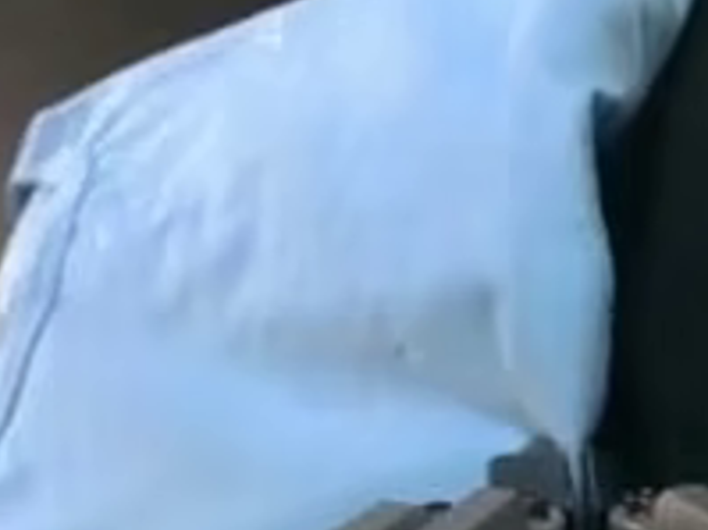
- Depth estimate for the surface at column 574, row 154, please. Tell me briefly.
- Somewhere near 26.8cm.
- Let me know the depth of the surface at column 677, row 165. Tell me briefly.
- Somewhere near 26.5cm.
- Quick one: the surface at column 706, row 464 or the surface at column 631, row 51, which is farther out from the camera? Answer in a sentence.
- I think the surface at column 631, row 51.
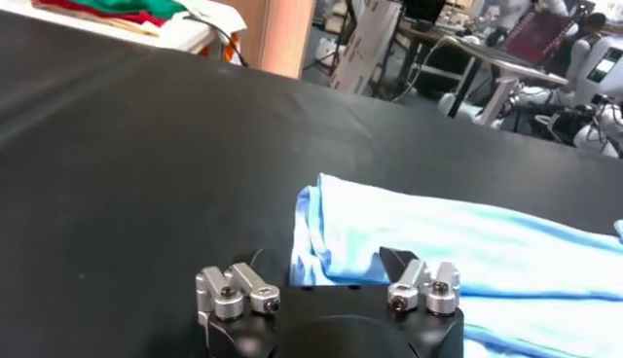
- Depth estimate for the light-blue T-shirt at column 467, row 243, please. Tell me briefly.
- Somewhere near 27.5cm.
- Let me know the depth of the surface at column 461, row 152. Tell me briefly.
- Somewhere near 47.6cm.
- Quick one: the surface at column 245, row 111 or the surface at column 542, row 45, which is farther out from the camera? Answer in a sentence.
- I think the surface at column 542, row 45.
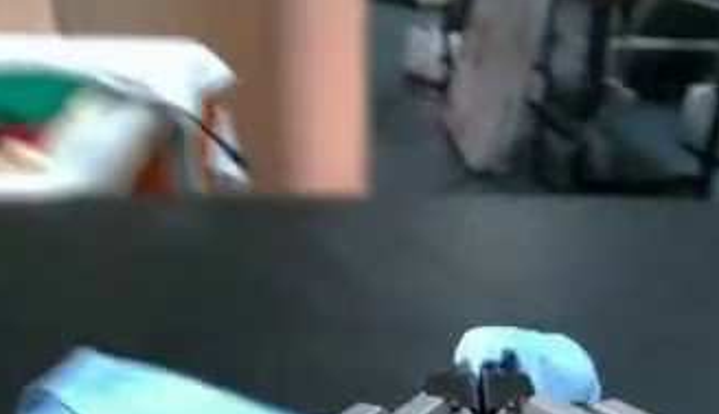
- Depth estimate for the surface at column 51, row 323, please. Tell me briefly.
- Somewhere near 46.3cm.
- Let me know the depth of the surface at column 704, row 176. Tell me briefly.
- Somewhere near 243.1cm.
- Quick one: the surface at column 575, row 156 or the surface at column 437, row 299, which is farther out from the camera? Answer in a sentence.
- I think the surface at column 575, row 156.
